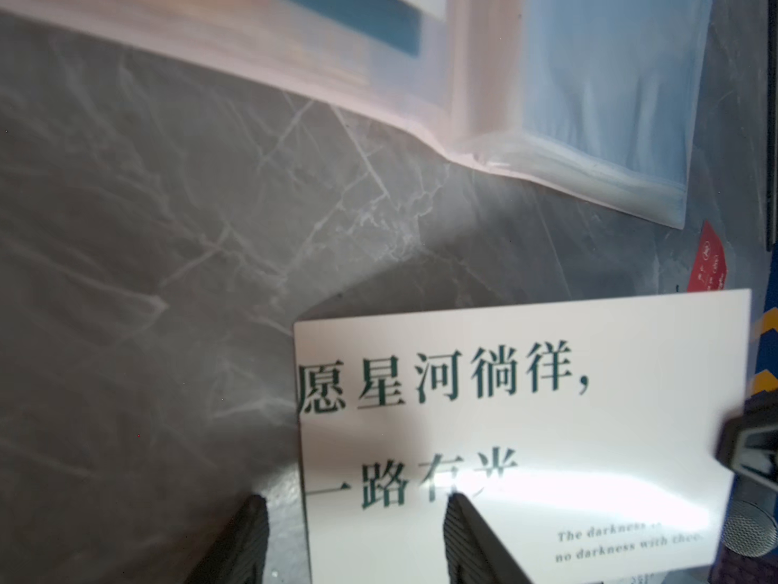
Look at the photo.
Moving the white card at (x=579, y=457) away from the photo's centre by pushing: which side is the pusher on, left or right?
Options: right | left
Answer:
left
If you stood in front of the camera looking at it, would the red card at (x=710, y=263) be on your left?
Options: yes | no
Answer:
yes
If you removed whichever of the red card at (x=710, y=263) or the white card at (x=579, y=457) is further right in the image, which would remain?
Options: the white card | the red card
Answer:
the white card
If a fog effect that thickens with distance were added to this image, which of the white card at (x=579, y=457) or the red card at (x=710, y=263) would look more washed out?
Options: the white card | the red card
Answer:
the red card
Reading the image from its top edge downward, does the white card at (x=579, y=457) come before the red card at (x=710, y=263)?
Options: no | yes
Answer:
no
